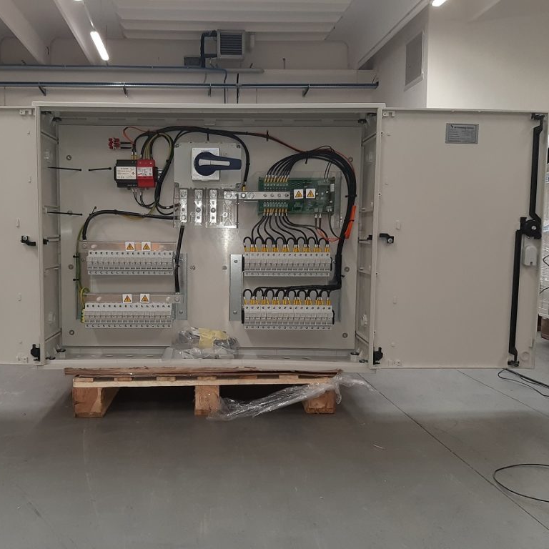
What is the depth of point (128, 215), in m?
1.877
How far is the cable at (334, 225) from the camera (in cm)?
188.0
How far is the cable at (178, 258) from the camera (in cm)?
190.0
